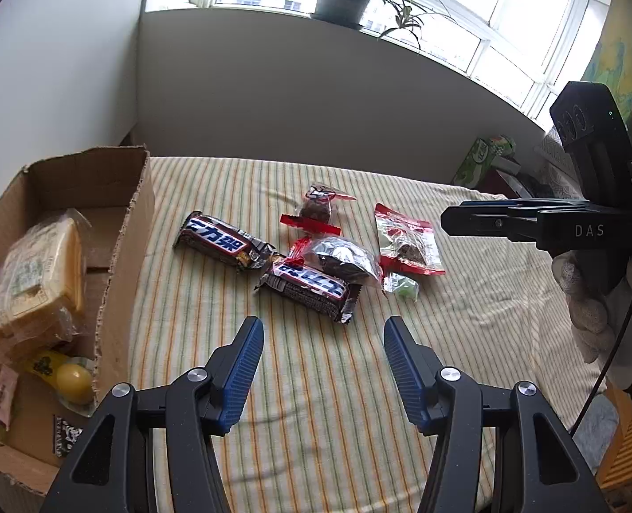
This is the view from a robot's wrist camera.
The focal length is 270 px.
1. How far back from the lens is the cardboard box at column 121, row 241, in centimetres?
Around 13.1 centimetres.
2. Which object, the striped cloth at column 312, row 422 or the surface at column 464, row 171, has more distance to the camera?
The surface at column 464, row 171 is further.
